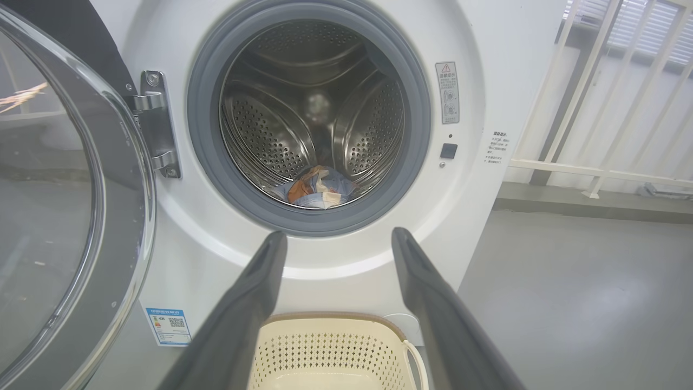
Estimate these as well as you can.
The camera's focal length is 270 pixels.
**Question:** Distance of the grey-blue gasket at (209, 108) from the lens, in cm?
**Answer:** About 34.1 cm from the camera.

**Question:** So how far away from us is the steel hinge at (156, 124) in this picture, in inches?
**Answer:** About 13.0 in.

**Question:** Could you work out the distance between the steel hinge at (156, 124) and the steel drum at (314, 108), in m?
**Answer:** The distance is about 0.416 m.

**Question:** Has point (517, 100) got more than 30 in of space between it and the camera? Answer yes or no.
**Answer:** No.

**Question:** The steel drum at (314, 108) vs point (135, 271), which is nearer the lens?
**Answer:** The closer one is point (135, 271).

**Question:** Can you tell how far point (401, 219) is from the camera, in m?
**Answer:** Roughly 0.447 m from the viewpoint.

